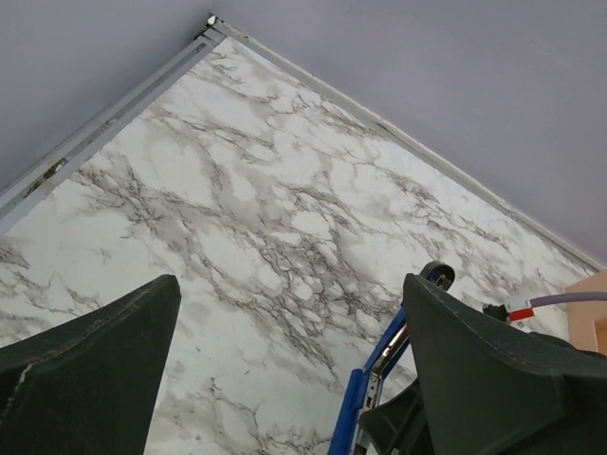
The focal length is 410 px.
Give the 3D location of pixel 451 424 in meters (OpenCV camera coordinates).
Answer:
(0.037, 0.049, 0.101)

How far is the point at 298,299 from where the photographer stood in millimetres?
483

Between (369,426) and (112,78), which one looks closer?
(369,426)

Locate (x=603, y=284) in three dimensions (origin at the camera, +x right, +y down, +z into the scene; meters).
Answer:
(0.458, 0.088, 0.612)

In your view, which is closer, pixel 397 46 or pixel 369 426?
pixel 369 426

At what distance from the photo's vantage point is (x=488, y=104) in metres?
0.637

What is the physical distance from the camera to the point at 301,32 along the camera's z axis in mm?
676

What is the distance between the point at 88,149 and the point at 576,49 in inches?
24.87

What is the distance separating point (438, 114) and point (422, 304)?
0.627m

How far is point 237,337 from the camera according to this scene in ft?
1.423

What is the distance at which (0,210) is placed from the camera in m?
0.412

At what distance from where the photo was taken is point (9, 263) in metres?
0.387

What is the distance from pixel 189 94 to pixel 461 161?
1.554 feet

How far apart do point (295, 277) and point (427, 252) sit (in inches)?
8.64

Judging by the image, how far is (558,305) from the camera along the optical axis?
65.4cm

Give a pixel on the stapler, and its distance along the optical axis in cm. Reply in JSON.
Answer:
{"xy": [369, 380], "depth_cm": 43.4}

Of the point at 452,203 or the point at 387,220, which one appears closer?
the point at 387,220

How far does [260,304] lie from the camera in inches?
18.18
